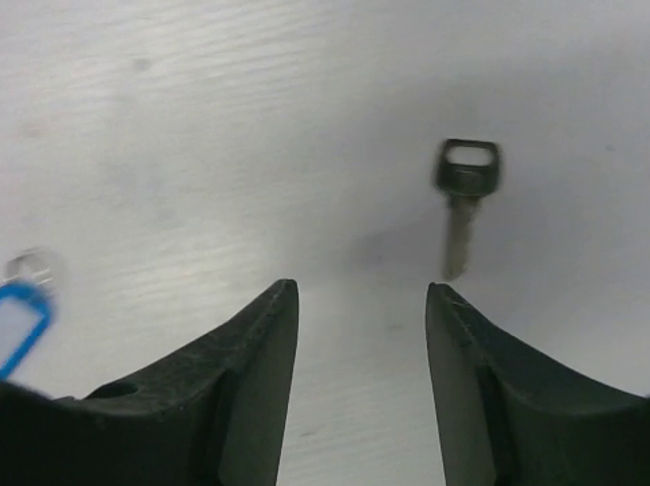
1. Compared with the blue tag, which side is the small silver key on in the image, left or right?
right
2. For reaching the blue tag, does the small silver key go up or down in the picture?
down
